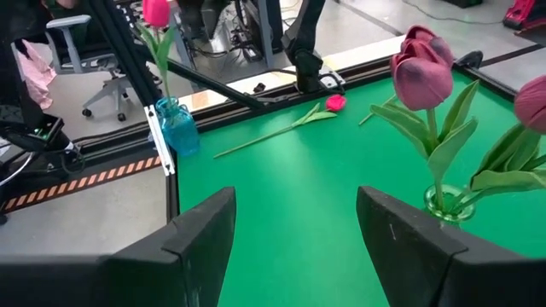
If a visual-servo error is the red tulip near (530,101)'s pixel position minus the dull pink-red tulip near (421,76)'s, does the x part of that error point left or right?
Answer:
Right
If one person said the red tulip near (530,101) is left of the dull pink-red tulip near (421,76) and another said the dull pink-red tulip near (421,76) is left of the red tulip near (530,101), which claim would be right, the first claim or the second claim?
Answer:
The second claim
